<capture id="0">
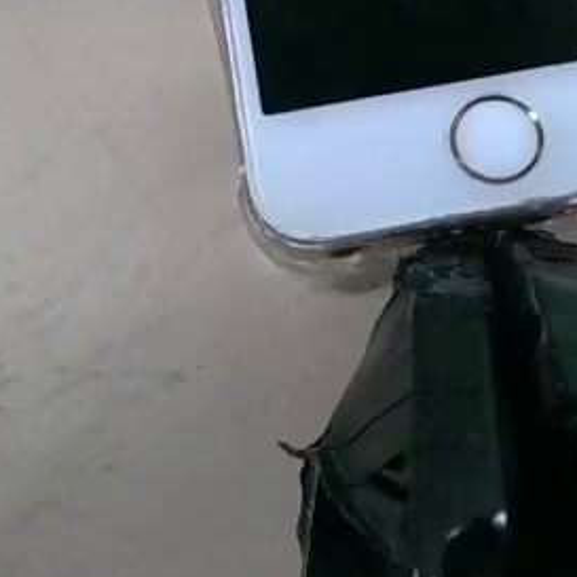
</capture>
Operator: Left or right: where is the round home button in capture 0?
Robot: right
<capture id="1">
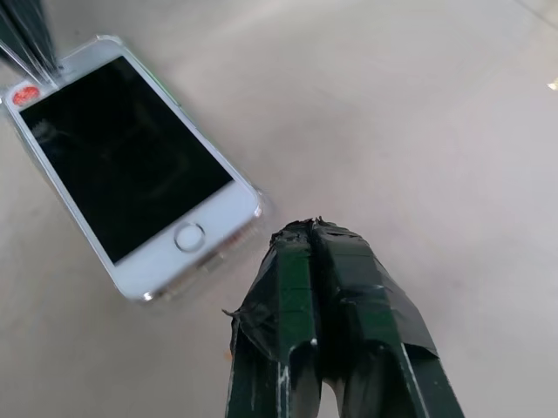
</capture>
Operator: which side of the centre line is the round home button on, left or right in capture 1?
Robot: left
